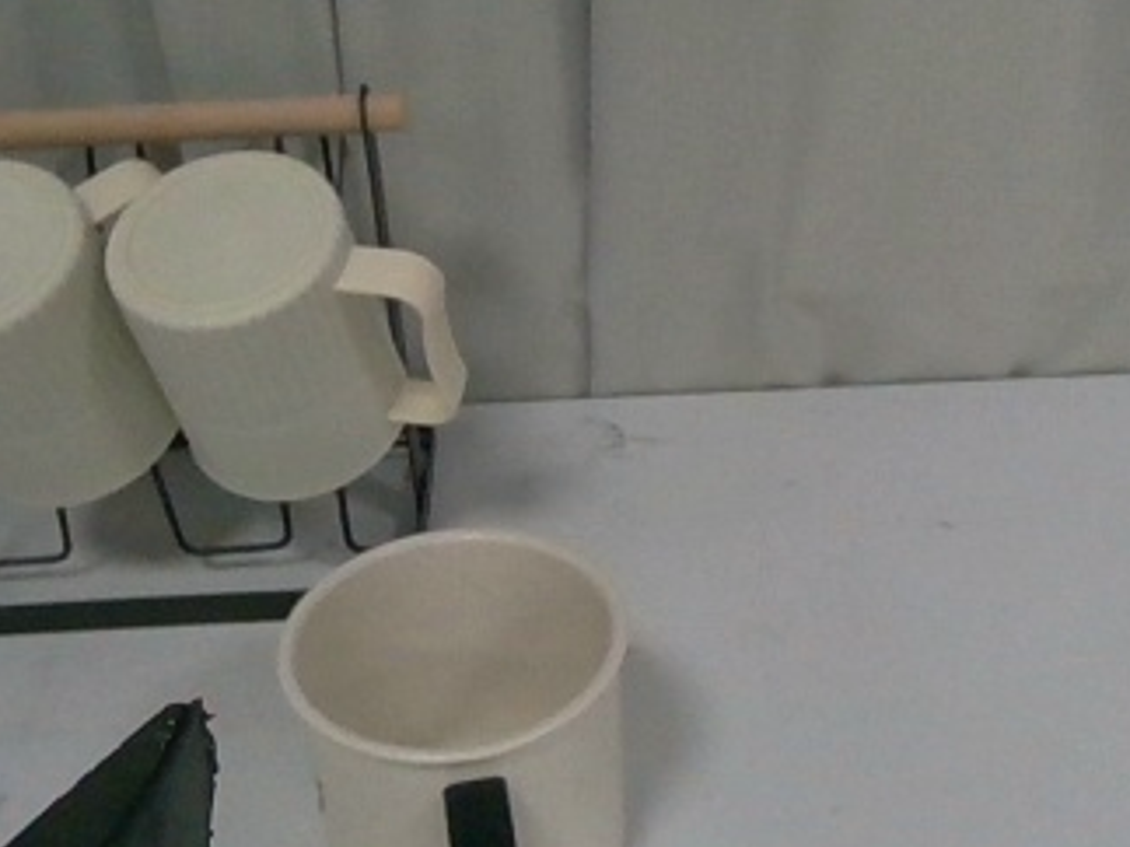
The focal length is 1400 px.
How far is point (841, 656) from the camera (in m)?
0.49
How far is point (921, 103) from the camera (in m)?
0.56
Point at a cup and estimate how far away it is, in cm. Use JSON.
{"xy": [369, 803], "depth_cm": 35.3}
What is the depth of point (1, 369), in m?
0.42
